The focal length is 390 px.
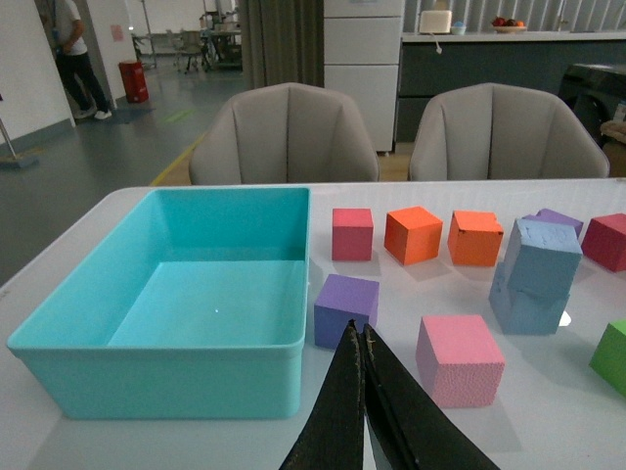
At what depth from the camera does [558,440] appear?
1.111ft

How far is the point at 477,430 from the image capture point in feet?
1.141

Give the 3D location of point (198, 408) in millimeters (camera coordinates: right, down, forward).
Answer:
(-103, 150, 347)

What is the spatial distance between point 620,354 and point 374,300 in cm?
23.8

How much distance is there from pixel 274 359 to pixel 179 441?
0.418 ft

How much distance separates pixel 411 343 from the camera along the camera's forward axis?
44.2cm

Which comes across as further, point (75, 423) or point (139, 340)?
point (139, 340)

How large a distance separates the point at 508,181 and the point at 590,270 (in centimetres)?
34.5

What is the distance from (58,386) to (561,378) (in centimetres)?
47.7

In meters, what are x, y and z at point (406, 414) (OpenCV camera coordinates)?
(0.016, 0.030, 0.068)

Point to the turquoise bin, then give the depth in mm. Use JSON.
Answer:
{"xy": [187, 295], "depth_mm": 525}

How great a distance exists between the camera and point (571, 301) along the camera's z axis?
500mm

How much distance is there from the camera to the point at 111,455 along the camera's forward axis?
1.095 ft

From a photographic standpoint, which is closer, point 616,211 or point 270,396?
point 270,396

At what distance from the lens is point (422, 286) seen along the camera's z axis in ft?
1.756

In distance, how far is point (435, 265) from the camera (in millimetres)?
576

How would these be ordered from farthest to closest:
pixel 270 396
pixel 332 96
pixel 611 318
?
pixel 332 96 > pixel 611 318 > pixel 270 396

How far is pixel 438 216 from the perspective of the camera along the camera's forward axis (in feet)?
2.361

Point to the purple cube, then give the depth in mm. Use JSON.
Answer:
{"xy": [344, 308], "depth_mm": 398}
